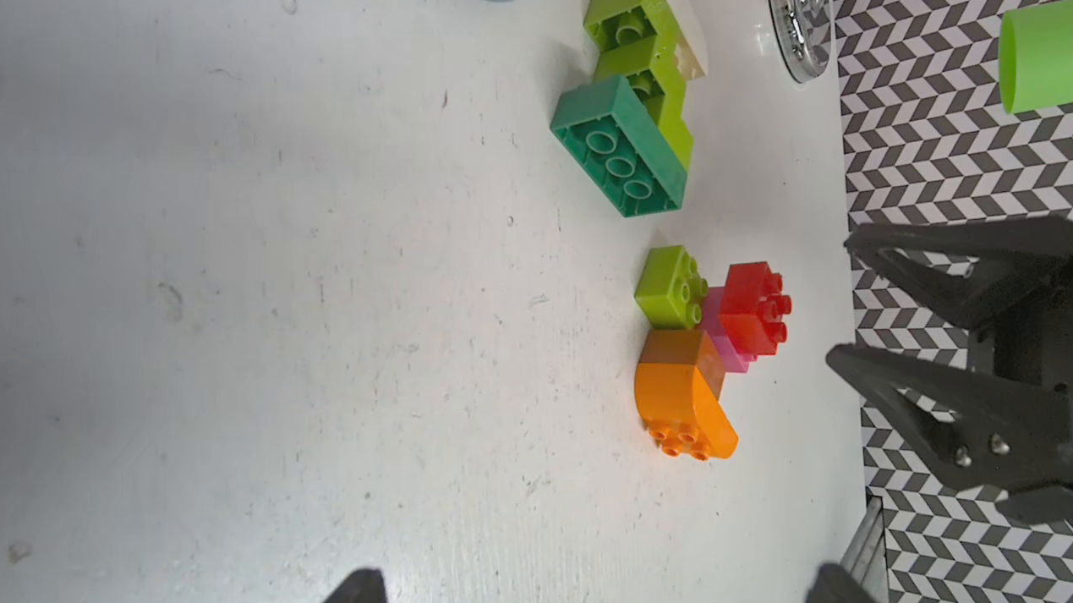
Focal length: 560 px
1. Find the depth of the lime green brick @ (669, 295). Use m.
0.281
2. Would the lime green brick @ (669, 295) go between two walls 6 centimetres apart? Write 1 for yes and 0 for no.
1
